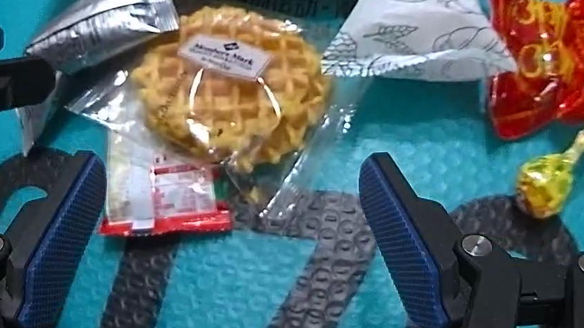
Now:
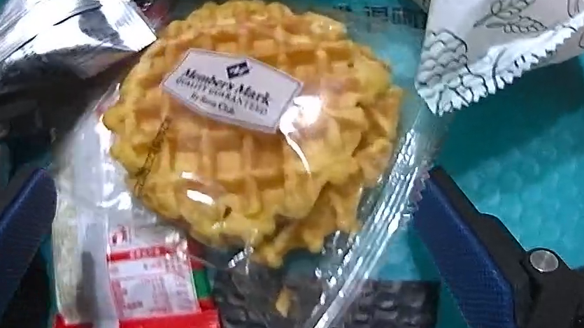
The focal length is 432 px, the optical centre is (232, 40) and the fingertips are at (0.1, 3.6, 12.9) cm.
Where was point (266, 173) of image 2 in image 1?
[247, 107]
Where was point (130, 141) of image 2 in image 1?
[155, 87]
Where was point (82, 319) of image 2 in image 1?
[124, 220]
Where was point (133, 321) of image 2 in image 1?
[166, 218]
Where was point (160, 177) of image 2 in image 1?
[177, 109]
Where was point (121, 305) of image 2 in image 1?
[158, 205]
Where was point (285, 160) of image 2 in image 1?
[259, 99]
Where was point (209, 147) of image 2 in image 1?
[210, 91]
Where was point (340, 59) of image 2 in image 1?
[295, 47]
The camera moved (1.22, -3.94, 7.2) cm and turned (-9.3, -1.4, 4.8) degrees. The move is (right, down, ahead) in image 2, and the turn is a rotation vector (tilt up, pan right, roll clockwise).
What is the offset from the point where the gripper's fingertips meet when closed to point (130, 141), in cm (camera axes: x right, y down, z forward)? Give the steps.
In image 1: (155, 87)
Lens distortion: small
Corrected for the turn = (155, 87) rotated by (9.3, 1.4, -4.8) degrees = (167, 22)
Disparity in y = 22 - 141 = -119 px
Pixels from centre = 22 - 40 = -18 px
Depth = (focal length × move down - pixels from centre × move ahead) / disparity = (432 × (-3.94) - (-18) × 7.2) / (-119) = (-1702.08 - (-129.6)) / (-119) = -1572.48 / (-119) = 13.2 cm
Right of the camera = (x - centre x) × depth / focal length = (130 - 232) × 13.2 / 432 = -3.1 cm
Down from the camera = (y - centre y) × depth / focal length = (141 - 40) × 13.2 / 432 = 3.1 cm
Offset = (right, down, depth) - fingertips = (-3.1, 3.1, 13.2) - (0.1, 3.6, 12.9) = (-3.2, -0.5, 0.3) cm
Between the fingers? maybe
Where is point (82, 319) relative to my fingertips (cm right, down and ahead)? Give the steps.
In image 1: (124, 220)
Lens distortion: too large to triangulate
Depth ≈ 11.5 cm
Right of the camera ≈ -5.0 cm
Down from the camera ≈ 9.3 cm
Offset = (right, down, depth) - fingertips = (-5.0, 9.3, 11.5) - (0.1, 3.6, 12.9) = (-5.1, 5.7, -1.4) cm
Between the fingers? no
